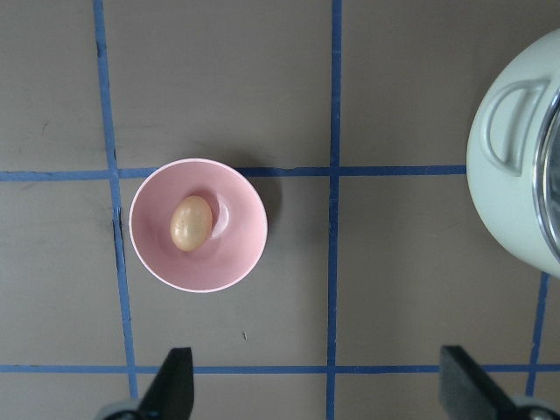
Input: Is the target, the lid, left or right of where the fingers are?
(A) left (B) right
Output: (B) right
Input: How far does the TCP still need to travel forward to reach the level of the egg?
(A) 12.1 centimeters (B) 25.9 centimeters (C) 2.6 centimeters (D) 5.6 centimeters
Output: (B) 25.9 centimeters
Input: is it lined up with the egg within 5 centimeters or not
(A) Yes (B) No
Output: (B) No
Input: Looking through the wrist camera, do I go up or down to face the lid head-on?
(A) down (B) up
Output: (B) up
